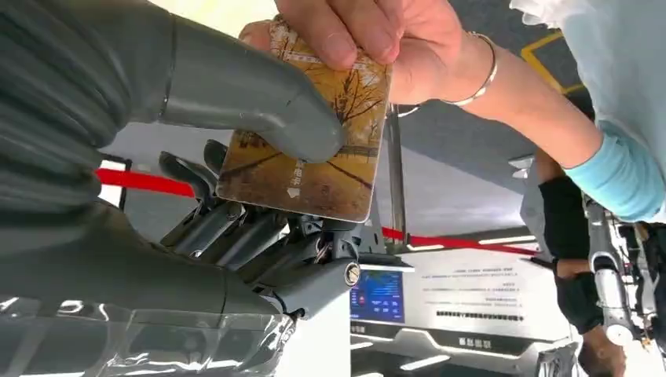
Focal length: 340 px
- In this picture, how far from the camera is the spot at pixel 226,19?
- Maybe 465mm.
